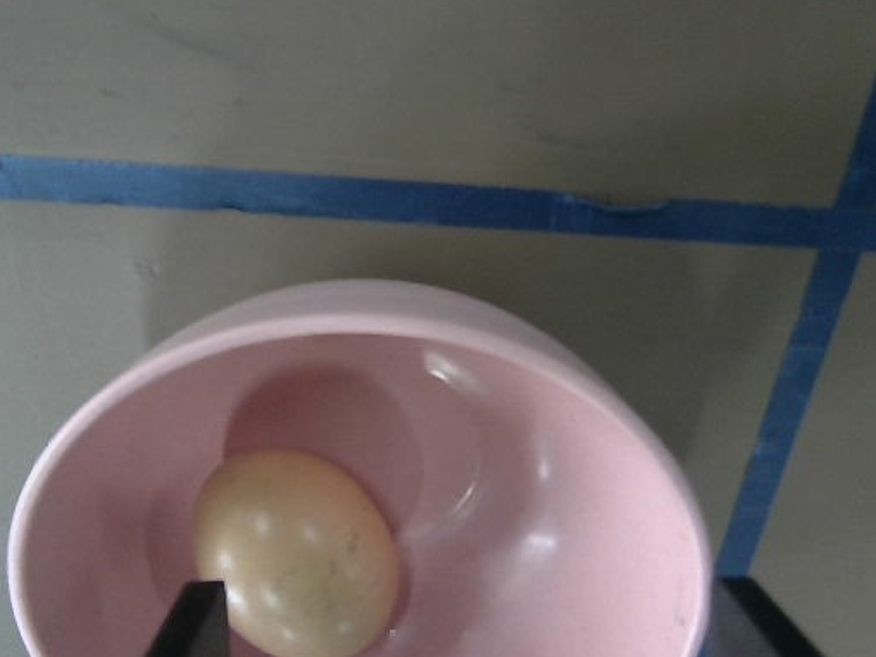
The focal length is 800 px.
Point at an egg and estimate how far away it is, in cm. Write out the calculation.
Position in the image: (290, 531)
Edges: (236, 456), (356, 652)
Size in pixels = √((356 − 236)² + (652 − 456)²) = 230 px
Physical size ≈ 5.5 cm
Depth = focal length × physical size / size in pixels = 800 × 5.5 / 230 = 19.1 cm
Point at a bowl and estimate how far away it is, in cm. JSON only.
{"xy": [537, 506], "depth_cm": 18.9}
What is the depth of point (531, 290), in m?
0.182
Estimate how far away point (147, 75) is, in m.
0.161
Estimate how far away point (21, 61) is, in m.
0.160
